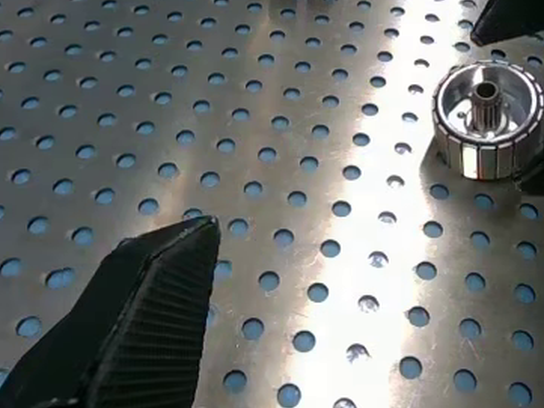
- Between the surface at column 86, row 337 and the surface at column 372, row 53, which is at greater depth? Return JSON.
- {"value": "surface at column 372, row 53"}
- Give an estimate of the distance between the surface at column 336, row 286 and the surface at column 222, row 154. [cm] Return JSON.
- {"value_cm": 6.4}
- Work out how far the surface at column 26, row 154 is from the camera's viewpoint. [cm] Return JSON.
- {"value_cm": 22.0}
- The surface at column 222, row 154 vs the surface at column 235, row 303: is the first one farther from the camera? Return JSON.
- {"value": true}
